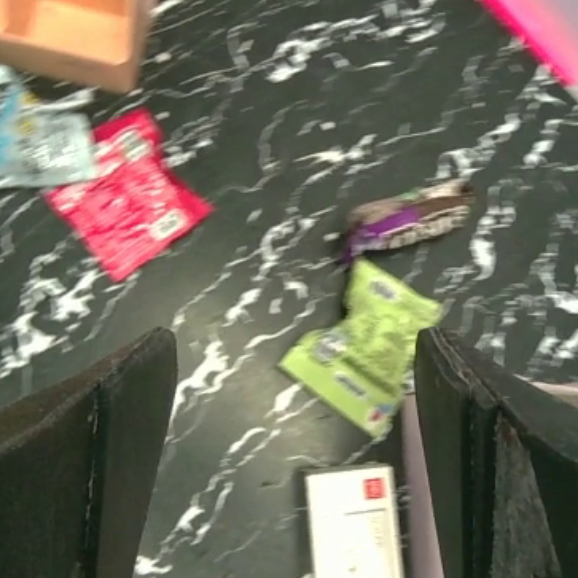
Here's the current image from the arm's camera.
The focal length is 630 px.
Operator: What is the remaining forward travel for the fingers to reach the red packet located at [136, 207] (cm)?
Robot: Approximately 23.1 cm.
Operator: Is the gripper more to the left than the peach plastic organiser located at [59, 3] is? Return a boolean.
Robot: False
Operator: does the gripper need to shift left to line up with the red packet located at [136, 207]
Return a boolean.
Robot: True
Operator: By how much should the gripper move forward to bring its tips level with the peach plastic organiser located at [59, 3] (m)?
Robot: Approximately 0.372 m.
